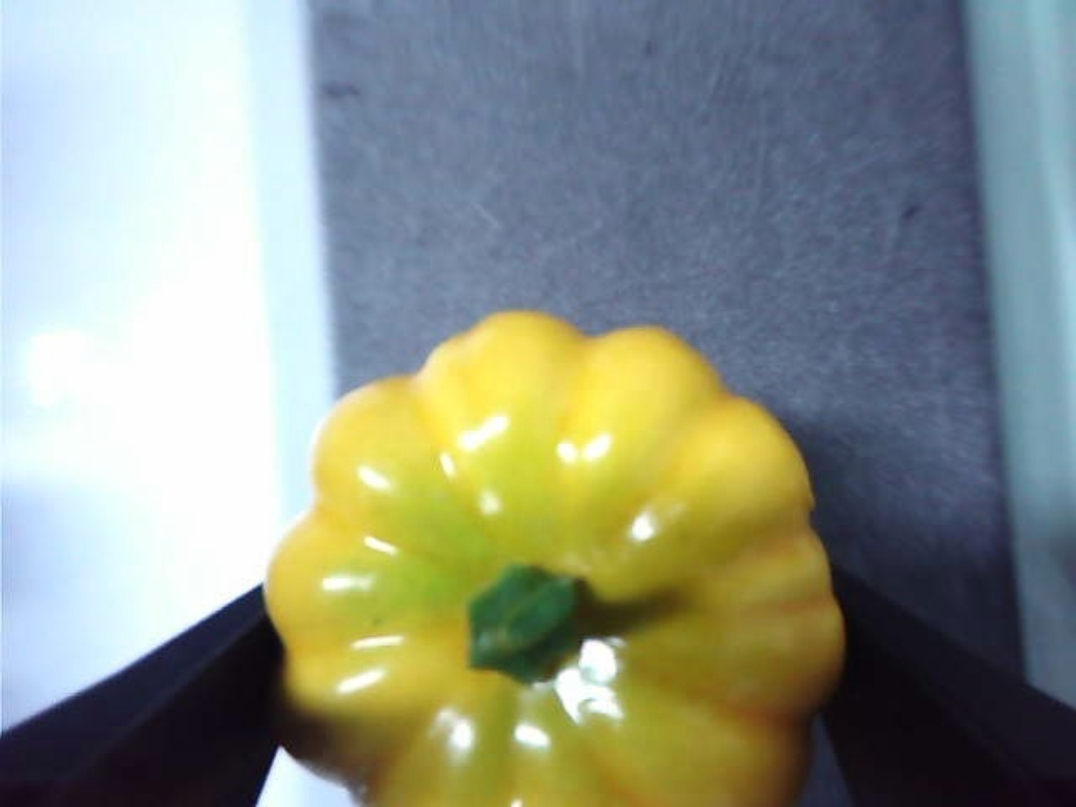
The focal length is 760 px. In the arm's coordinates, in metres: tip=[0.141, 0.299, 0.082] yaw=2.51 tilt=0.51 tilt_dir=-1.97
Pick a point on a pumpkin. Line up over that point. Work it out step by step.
Pumpkin: at (555, 555)
Spot straight below the gripper: (557, 583)
Gap right in the picture ≈ 0.002 m
Gap up in the picture ≈ 0.007 m
Picture right, in the arm's axes = (cos(yaw), sin(yaw)) = (cos(2.51), sin(2.51)) = (-0.807, 0.590)
Picture up, in the arm's axes = (-sin(yaw), cos(yaw)) = (-0.590, -0.807)
Move = gap right * picture right + gap up * picture up = 0.002 * (-0.807, 0.590) + 0.007 * (-0.590, -0.807) = (-0.006, -0.004) m
Goal = tip + move = (0.141, 0.299) + (-0.006, -0.004) = (0.135, 0.295) m
Distance to move = sqrt((-0.006)^2 + (-0.004)^2) = 0.007 m
Lined up already (within 0.02 m)? 0.007 < 0.02, so yes
